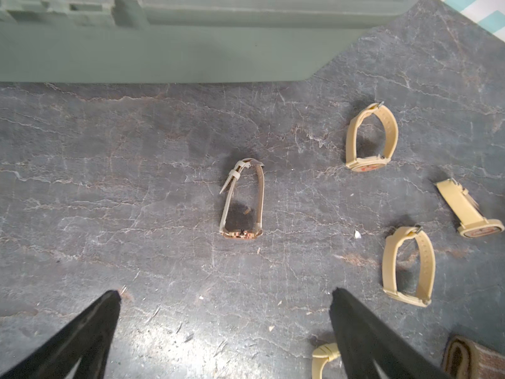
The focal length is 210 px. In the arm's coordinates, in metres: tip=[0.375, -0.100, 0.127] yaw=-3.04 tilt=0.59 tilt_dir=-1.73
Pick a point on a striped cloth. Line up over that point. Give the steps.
Striped cloth: pixel (468, 361)
Spot straight below the gripper: (204, 251)
Gap right in the picture ≈ 0.280 m
Gap up in the picture ≈ -0.115 m
Picture right, in the arm's axes = (cos(yaw), sin(yaw)) = (cos(-3.04), sin(-3.04)) = (-0.995, -0.101)
Picture up, in the arm's axes = (-sin(yaw), cos(yaw)) = (0.101, -0.995)
Move = gap right · picture right + gap up · picture up = 0.280 · (-0.995, -0.101) + (-0.115) · (0.101, -0.995) = (-0.290, 0.086) m
New position = tip + move = (0.375, -0.100) + (-0.290, 0.086) = (0.085, -0.014) m
Length of the move = √((-0.290)² + 0.086²) = 0.302 m
Lined up before the move (within 0.02 m)? 0.302 ≥ 0.02, so no
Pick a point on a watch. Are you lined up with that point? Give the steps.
Watch: pixel (357, 163)
Spot straight below the gripper: (204, 251)
Gap right in the picture ≈ 0.155 m
Gap up in the picture ≈ 0.081 m
Picture right, in the arm's axes = (cos(yaw), sin(yaw)) = (cos(-3.04), sin(-3.04)) = (-0.995, -0.101)
Picture up, in the arm's axes = (-sin(yaw), cos(yaw)) = (0.101, -0.995)
Move = gap right · picture right + gap up · picture up = 0.155 · (-0.995, -0.101) + 0.081 · (0.101, -0.995) = (-0.146, -0.096) m
New position = tip + move = (0.375, -0.100) + (-0.146, -0.096) = (0.229, -0.196) m
Length of the move = √((-0.146)² + (-0.096)²) = 0.175 m
Lined up (within 0.02 m)? 0.175 ≥ 0.02, so no
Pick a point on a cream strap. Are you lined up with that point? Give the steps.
Cream strap: pixel (405, 233)
Spot straight below the gripper: (204, 251)
Gap right in the picture ≈ 0.213 m
Gap up in the picture ≈ 0.012 m
Picture right, in the arm's axes = (cos(yaw), sin(yaw)) = (cos(-3.04), sin(-3.04)) = (-0.995, -0.101)
Picture up, in the arm's axes = (-sin(yaw), cos(yaw)) = (0.101, -0.995)
Move = gap right · picture right + gap up · picture up = 0.213 · (-0.995, -0.101) + 0.012 · (0.101, -0.995) = (-0.211, -0.033) m
New position = tip + move = (0.375, -0.100) + (-0.211, -0.033) = (0.164, -0.133) m
Length of the move = √((-0.211)² + (-0.033)²) = 0.214 m
Lined up (within 0.02 m)? 0.214 ≥ 0.02, so no
